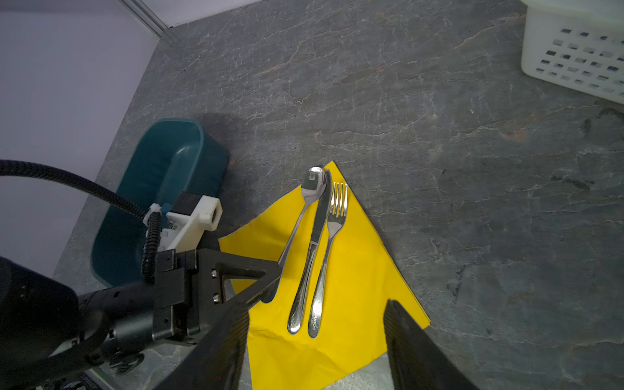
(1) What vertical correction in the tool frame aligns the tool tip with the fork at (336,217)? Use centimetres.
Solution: 6.5 cm down.
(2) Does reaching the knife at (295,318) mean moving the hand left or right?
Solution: Left.
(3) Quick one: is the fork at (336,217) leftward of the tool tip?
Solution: No.
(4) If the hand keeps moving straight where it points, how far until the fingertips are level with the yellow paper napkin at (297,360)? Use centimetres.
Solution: Approx. 7.1 cm.
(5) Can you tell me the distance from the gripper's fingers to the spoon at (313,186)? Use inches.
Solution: Approx. 8.1 in.
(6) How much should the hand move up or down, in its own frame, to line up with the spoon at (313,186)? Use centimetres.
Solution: 4.3 cm down.
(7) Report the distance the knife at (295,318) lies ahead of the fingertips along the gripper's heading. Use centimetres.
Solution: Approx. 10.1 cm.
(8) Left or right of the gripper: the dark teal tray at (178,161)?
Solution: Left.
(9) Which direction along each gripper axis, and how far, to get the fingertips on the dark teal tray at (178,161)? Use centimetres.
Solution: 25.8 cm to the left / 6.1 cm down / 33.9 cm forward.
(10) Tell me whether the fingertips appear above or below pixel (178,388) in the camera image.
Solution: Above.
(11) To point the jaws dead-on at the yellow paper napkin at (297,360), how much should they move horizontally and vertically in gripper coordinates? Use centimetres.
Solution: 1.7 cm to the left / 17.6 cm down.
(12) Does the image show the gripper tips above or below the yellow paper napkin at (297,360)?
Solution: Above.
